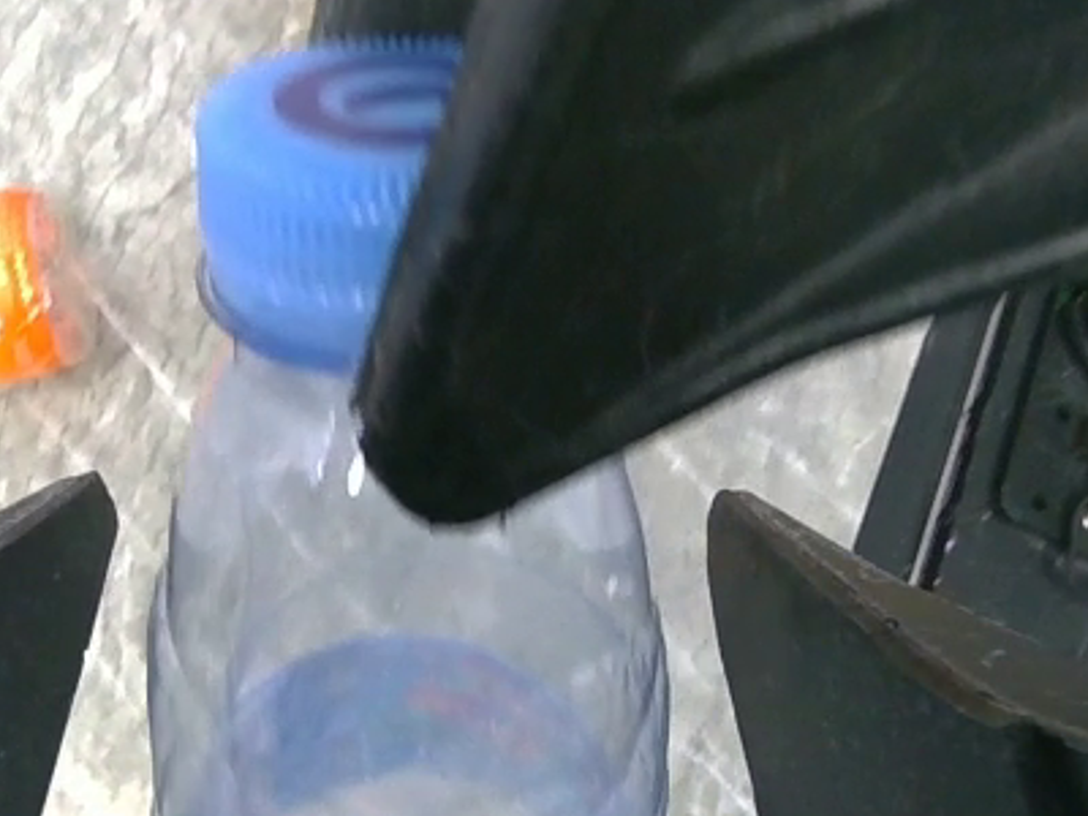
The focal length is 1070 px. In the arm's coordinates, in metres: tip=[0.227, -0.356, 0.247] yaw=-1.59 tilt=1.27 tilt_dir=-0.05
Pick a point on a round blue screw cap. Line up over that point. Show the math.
Round blue screw cap: pixel (316, 134)
Spot straight below the gripper: (405, 511)
Error right in the image ≈ -0.012 m
Error up in the image ≈ 0.007 m
Image right, in the arm's axes = (cos(yaw), sin(yaw)) = (cos(-1.59), sin(-1.59)) = (-0.019, -1.000)
Image up, in the arm's axes = (-sin(yaw), cos(yaw)) = (1.000, -0.019)
Move = error right * image right + error up * image up = -0.012 * (-0.019, -1.000) + 0.007 * (1.000, -0.019) = (0.007, 0.012) m
Target = tip + move = (0.227, -0.356) + (0.007, 0.012) = (0.234, -0.344) m
Distance to move = sqrt(0.007^2 + 0.012^2) = 0.014 m
Already lined up (within 0.02 m)? 0.014 < 0.02, so yes
